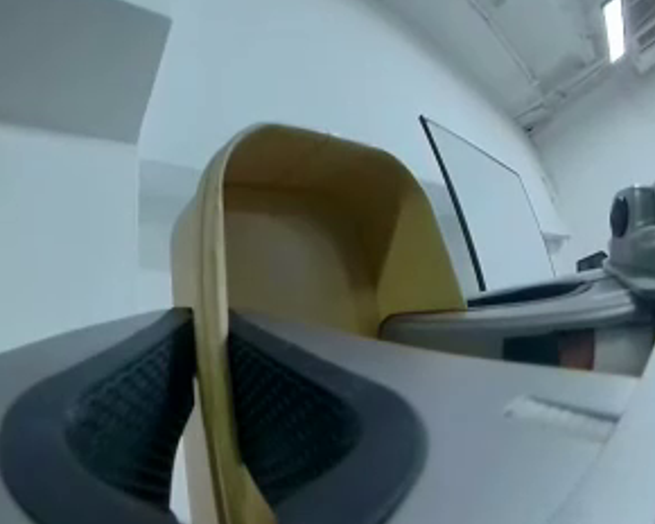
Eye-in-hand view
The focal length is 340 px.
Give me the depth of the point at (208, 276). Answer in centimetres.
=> Looks like 9.7 centimetres.
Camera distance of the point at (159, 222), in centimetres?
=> Roughly 62.9 centimetres from the viewpoint.
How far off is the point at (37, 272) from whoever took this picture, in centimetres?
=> Around 31.0 centimetres.
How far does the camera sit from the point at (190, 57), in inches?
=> About 23.5 inches from the camera.
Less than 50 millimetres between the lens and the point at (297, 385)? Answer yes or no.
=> no
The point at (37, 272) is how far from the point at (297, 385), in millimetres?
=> 389 millimetres or so.
